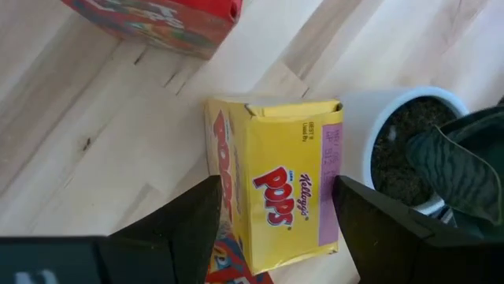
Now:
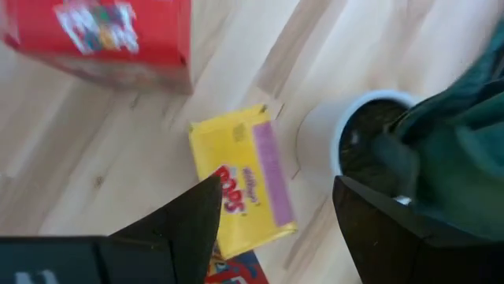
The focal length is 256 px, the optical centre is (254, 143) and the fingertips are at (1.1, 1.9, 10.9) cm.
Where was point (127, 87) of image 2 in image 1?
[134, 35]
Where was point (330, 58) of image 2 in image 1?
[365, 46]
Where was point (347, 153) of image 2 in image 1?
[379, 149]
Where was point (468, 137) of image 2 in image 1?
out of view
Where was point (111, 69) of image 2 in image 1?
[126, 6]
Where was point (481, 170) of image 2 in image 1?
out of view
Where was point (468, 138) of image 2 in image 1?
out of view
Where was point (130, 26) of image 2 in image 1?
out of view
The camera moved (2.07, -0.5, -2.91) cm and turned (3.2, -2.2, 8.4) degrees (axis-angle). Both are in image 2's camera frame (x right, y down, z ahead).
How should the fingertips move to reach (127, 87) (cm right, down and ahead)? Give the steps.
Same point in image 1: (134, 35)
Lens distortion: small
Without the rotation = (134, 35) rotated by (-3.2, 2.2, -8.4) degrees = (135, 70)
Parallax in y = 70 - 87 = -17 px
Pixels from centre = 70 - 143 = -73 px
Depth = (focal length * move down - pixels from centre * move ahead) / parallax = (256 * (-0.5) - (-73) * (-2.91)) / (-17) = (-128 - 212.43) / (-17) = -340.43 / (-17) = 20.0 cm
Right of the camera ≈ -10.1 cm
Down from the camera ≈ -4.4 cm
From the fingertips = (right, down, depth) - fingertips = (-10.1, -4.4, 20.0) - (1.1, 1.9, 10.9) = (-11.2, -6.3, 9.1) cm
Between the fingers? no
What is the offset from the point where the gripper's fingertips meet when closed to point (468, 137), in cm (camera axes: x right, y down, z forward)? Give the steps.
Same point in image 1: out of view, so can't triangulate
Depth ≈ 12.5 cm
Right of the camera ≈ 10.6 cm
Down from the camera ≈ -0.3 cm
From the fingertips = (right, down, depth) - fingertips = (10.6, -0.3, 12.5) - (1.1, 1.9, 10.9) = (9.5, -2.2, 1.6) cm
Between the fingers? no
